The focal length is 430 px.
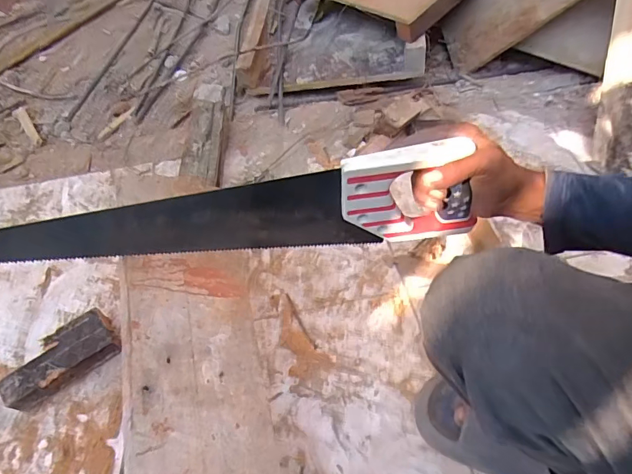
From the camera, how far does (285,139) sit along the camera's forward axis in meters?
0.909

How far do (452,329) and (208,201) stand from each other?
24.7cm

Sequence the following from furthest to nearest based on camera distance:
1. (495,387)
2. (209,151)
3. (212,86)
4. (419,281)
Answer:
(212,86)
(209,151)
(419,281)
(495,387)

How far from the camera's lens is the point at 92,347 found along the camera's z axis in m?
0.607

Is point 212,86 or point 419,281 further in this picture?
point 212,86

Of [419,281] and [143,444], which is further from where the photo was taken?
[419,281]

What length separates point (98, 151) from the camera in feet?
3.059

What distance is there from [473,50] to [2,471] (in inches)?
45.45

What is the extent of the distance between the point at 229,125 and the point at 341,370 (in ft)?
1.883

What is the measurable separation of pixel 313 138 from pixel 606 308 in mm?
681

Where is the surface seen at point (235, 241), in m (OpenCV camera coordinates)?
(-0.086, 0.005, 0.458)

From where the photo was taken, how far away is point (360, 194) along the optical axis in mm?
432

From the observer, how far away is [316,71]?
1.022m

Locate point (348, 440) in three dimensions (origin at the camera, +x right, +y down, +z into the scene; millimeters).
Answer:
(44, 281, 592)

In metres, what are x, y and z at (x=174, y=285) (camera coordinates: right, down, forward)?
(-0.172, 0.059, 0.514)

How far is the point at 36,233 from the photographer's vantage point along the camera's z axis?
0.403 m

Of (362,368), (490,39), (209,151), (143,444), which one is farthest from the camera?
(490,39)

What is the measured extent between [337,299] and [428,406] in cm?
21.1

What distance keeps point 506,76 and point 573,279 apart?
0.841 meters

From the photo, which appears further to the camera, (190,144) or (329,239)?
(190,144)

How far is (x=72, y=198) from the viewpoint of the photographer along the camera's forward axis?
32.33 inches

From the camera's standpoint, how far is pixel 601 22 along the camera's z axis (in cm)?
85.3

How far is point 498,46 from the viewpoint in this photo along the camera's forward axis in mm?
953
